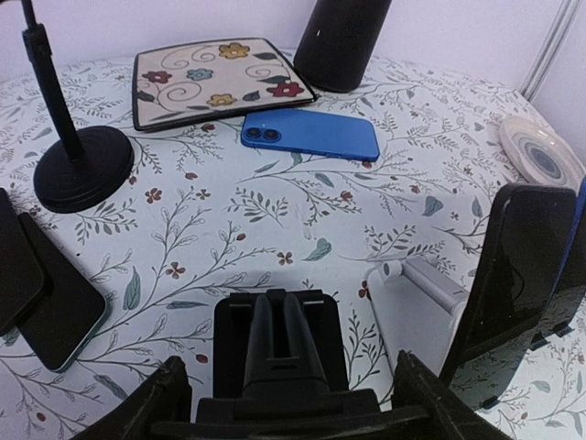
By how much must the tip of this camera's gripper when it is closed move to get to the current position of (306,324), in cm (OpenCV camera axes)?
(0.6, -0.7, 3.0)

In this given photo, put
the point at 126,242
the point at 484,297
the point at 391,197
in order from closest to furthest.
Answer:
the point at 484,297
the point at 126,242
the point at 391,197

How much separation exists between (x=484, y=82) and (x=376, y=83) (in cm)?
31.6

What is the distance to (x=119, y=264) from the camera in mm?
214

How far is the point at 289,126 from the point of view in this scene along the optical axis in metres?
0.328

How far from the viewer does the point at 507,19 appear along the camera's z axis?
43.6 centimetres

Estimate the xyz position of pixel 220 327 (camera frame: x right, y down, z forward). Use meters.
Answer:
(-0.038, 0.061, 0.161)

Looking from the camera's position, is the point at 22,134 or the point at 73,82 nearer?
the point at 22,134

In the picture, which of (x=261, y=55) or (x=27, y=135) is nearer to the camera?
(x=27, y=135)

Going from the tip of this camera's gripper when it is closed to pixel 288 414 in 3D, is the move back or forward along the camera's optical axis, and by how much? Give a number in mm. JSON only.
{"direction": "back", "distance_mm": 24}

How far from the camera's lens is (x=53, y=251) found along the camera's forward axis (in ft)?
0.652

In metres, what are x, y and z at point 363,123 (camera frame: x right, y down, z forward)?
(0.087, -0.108, 0.349)

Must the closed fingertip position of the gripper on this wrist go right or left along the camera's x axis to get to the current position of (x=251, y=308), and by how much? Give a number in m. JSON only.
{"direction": "left", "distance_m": 0.020}

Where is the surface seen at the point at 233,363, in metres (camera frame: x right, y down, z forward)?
(-0.029, 0.077, 0.150)

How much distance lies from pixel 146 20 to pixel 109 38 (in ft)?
0.237

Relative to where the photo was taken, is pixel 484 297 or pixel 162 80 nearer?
pixel 484 297

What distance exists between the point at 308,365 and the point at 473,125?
456 millimetres

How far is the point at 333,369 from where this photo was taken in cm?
14.8

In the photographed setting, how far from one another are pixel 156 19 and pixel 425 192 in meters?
0.463

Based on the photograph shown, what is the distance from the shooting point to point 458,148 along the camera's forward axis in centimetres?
35.9

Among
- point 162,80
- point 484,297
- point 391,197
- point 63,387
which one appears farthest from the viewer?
point 162,80

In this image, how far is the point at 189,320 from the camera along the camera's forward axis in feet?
0.647

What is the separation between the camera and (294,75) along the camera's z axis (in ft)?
1.244

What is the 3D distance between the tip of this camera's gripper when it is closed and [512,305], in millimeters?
112

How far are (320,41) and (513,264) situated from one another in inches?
13.07

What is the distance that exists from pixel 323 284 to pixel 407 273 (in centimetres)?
6.2

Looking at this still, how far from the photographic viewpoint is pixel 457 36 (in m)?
0.475
